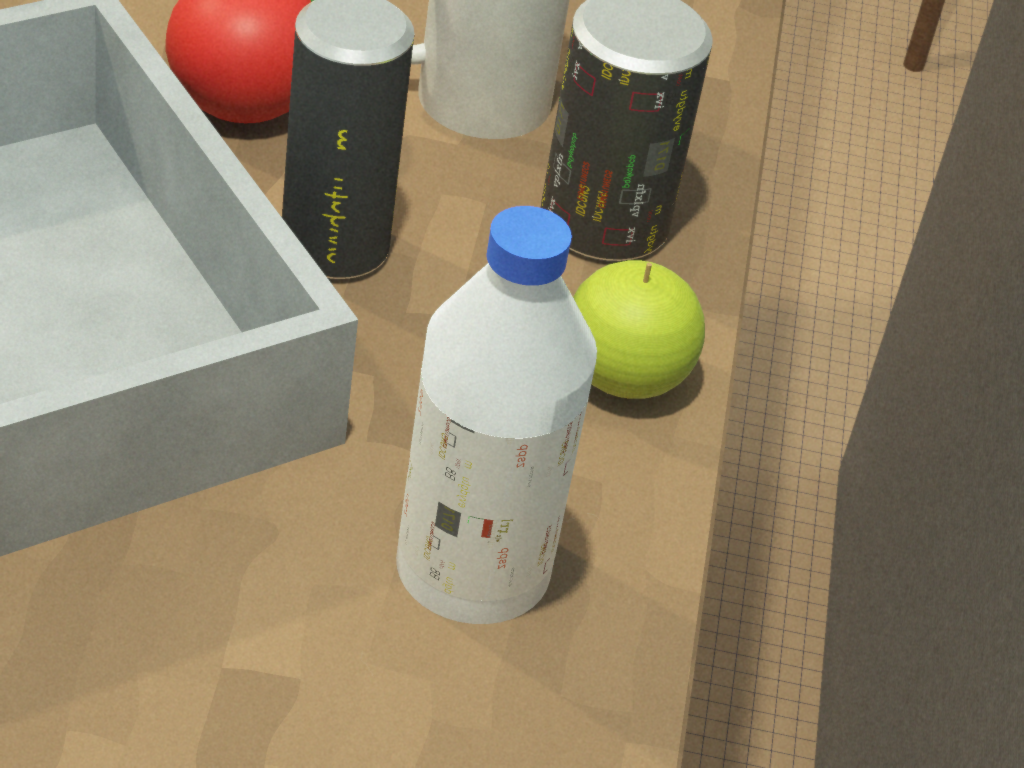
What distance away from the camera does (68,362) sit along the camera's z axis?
1.00m

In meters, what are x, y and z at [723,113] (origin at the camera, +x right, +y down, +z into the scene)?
(0.114, -0.146, 1.200)

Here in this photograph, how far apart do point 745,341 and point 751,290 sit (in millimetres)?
89

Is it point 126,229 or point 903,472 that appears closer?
point 126,229

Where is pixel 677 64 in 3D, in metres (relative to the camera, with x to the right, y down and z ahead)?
(0.076, -0.147, 1.019)

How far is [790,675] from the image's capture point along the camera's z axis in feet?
7.05

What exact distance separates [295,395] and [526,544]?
0.13 meters

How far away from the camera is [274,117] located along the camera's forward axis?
112.7 centimetres

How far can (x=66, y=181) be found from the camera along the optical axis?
108.6 cm

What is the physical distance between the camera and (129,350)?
1.01 m

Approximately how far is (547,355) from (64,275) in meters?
0.31

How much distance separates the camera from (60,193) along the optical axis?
1.08m

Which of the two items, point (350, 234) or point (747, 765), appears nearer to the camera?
point (350, 234)

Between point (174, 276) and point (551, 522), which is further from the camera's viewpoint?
point (174, 276)

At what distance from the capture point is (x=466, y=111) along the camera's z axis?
1.15m

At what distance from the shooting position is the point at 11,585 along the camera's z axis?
905 mm

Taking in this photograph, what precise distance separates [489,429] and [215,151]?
9.34 inches
